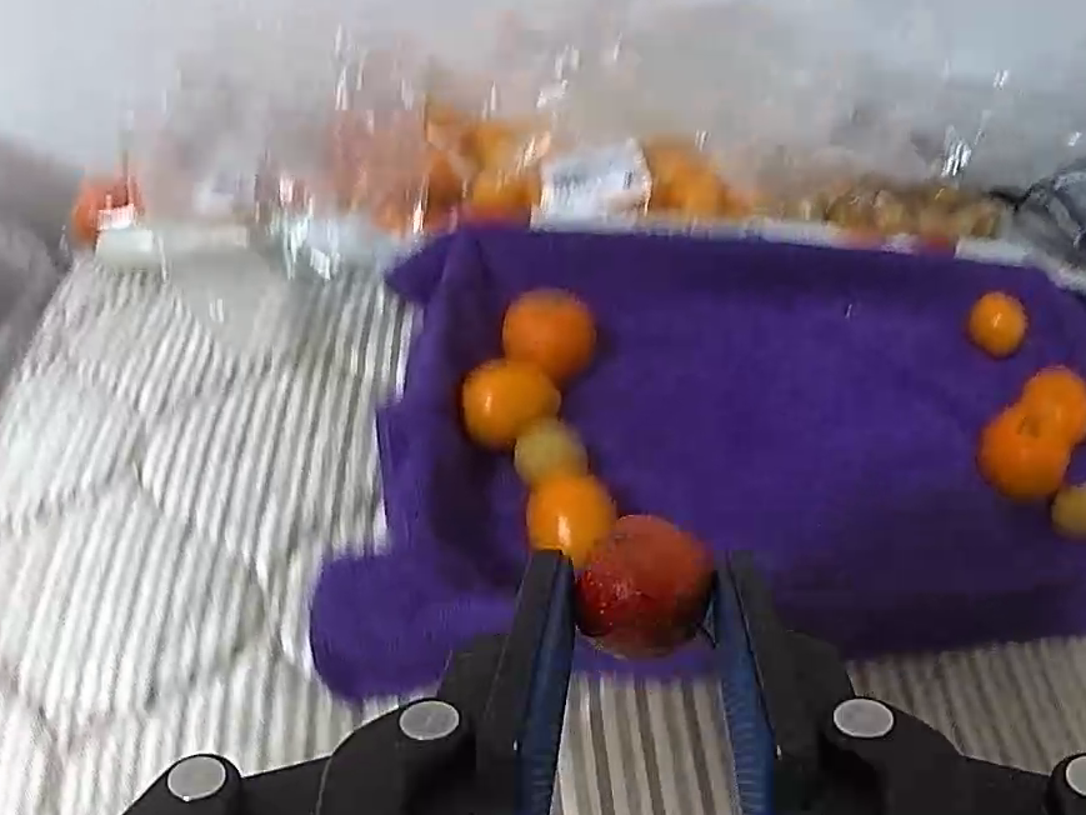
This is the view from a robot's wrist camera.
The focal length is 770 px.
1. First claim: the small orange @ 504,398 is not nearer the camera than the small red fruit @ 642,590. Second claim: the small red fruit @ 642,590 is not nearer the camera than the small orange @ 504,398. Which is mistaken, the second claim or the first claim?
the second claim
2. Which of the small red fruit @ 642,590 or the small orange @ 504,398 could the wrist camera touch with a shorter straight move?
the small red fruit
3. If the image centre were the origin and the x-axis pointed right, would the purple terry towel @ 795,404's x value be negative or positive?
positive
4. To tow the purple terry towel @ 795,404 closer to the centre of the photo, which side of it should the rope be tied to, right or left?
left
